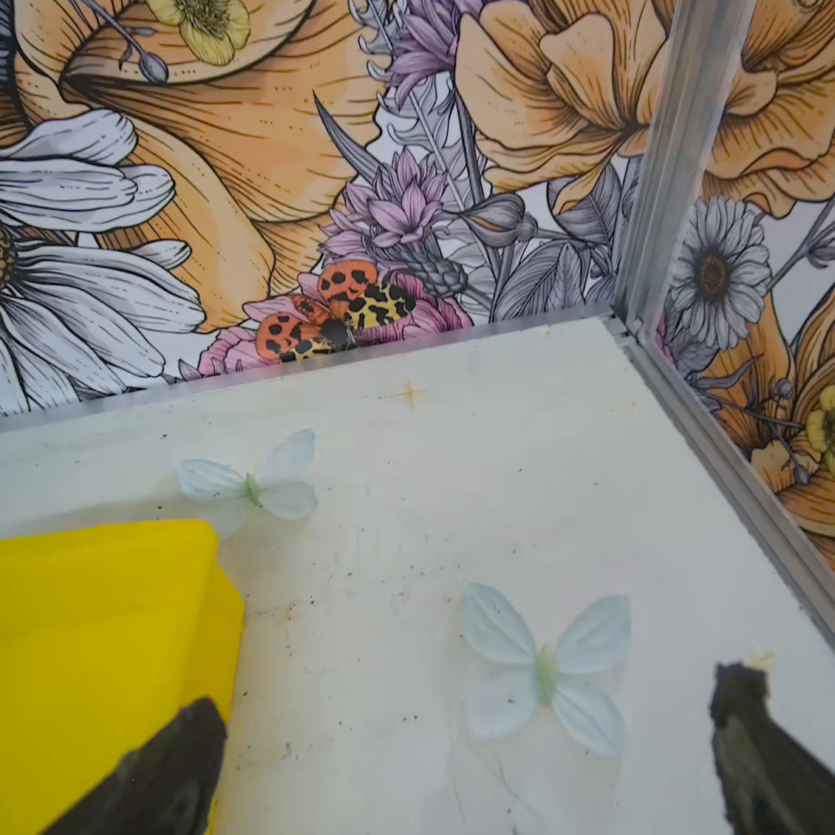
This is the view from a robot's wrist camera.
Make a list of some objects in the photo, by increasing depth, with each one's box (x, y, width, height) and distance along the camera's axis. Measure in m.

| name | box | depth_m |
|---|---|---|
| white butterfly | [463, 584, 168, 173] | 0.275 |
| white butterfly | [177, 429, 141, 107] | 0.373 |

